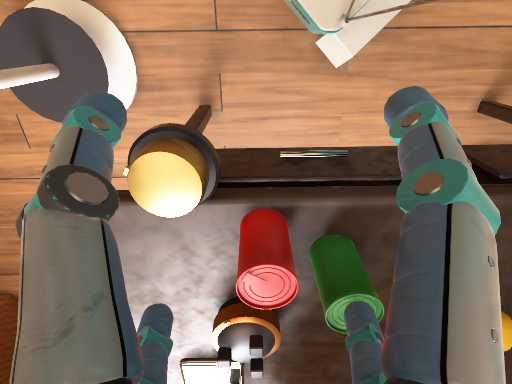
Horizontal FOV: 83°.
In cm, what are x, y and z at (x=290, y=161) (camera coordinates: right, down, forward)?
(5.7, -5.0, 47.4)

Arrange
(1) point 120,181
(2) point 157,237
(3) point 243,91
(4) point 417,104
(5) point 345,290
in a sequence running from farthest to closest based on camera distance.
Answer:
1. (1) point 120,181
2. (3) point 243,91
3. (2) point 157,237
4. (5) point 345,290
5. (4) point 417,104

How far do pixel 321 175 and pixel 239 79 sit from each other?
704 millimetres

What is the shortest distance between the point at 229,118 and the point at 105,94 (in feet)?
3.306

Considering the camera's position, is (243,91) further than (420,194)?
Yes

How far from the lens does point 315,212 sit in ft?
1.293

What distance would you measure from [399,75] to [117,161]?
1.101 meters

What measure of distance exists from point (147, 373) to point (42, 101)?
106.7cm

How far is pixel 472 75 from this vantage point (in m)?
1.006

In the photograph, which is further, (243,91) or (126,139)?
(126,139)

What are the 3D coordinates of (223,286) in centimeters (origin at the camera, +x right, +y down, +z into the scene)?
(-5.2, 15.1, 45.9)

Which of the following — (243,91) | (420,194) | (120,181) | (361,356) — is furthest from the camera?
(120,181)

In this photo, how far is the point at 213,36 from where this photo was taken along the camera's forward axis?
0.943m

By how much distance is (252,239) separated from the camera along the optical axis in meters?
0.337

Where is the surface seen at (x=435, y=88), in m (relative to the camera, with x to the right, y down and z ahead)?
(0.640, -0.369, 1.026)

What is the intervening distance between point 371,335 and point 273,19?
1.006 metres

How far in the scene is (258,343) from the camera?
41.0cm

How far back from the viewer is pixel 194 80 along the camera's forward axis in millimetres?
1006

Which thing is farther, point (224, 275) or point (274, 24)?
point (274, 24)

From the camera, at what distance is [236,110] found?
3.467ft

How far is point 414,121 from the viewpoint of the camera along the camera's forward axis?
0.079m

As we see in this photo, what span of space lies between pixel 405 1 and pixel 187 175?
85.3 cm

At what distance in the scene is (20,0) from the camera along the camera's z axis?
89.1 centimetres
